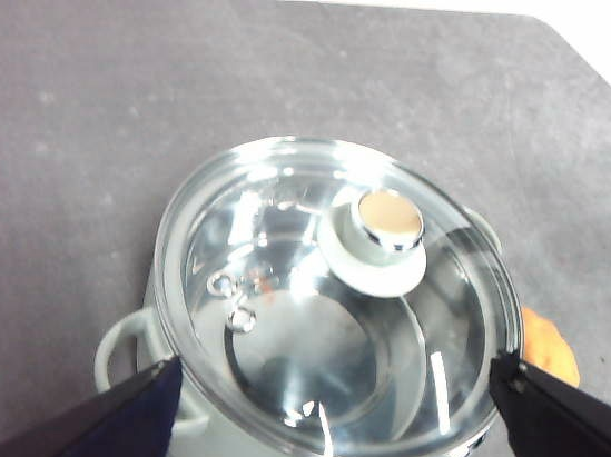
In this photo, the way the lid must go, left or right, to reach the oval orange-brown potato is right.
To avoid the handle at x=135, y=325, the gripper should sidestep right.
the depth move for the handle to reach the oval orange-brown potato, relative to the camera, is farther
